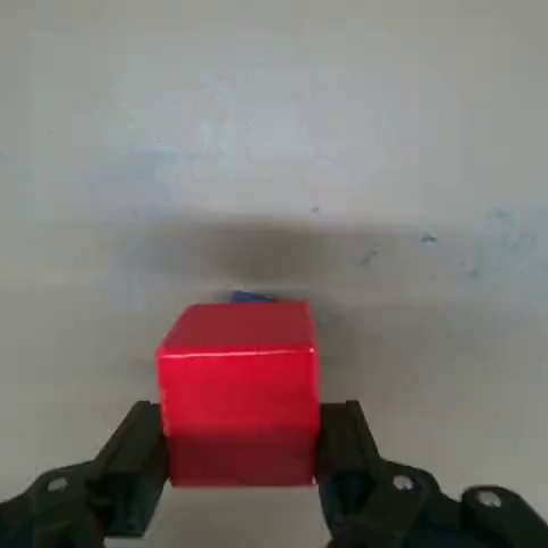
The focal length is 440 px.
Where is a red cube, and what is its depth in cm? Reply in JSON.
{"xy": [239, 364], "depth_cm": 11.8}
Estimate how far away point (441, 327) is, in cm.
24.2
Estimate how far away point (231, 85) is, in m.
0.217
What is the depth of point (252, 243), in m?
0.232
